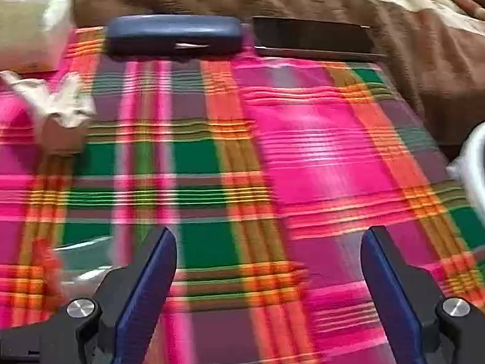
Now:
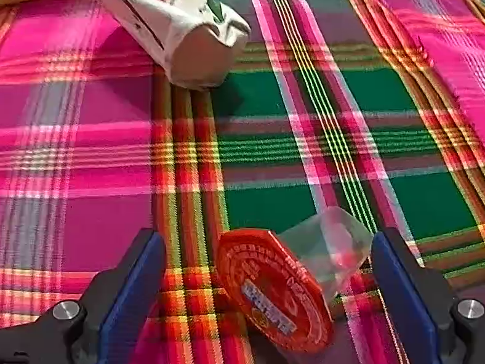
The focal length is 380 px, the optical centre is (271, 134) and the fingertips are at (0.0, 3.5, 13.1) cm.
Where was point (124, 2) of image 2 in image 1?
[19, 93]
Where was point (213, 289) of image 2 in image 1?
[40, 280]
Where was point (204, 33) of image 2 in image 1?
[52, 120]
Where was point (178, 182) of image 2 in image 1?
[37, 215]
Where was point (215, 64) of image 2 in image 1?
[66, 140]
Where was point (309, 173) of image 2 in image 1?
[121, 216]
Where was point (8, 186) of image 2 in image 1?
out of view
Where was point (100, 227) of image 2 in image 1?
out of view
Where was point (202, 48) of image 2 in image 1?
[54, 130]
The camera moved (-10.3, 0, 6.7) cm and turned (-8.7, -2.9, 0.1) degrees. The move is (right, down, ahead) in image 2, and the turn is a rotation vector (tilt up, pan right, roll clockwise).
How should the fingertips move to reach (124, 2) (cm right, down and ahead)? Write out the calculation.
In image 1: (19, 93)
Lens distortion: too large to triangulate
Estimated depth ≈ 16.9 cm
Right of the camera ≈ -7.3 cm
Down from the camera ≈ -6.5 cm
Offset = (right, down, depth) - fingertips = (-7.3, -6.5, 16.9) - (0.0, 3.5, 13.1) = (-7.3, -10.0, 3.8) cm
Would the fingertips close on that exact spot? no
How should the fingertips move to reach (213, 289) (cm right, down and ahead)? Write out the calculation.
In image 1: (40, 280)
Lens distortion: too large to triangulate
Estimated depth ≈ 12.9 cm
Right of the camera ≈ -2.1 cm
Down from the camera ≈ 5.6 cm
Offset = (right, down, depth) - fingertips = (-2.1, 5.6, 12.9) - (0.0, 3.5, 13.1) = (-2.1, 2.1, -0.2) cm
Would the fingertips close on that exact spot? no
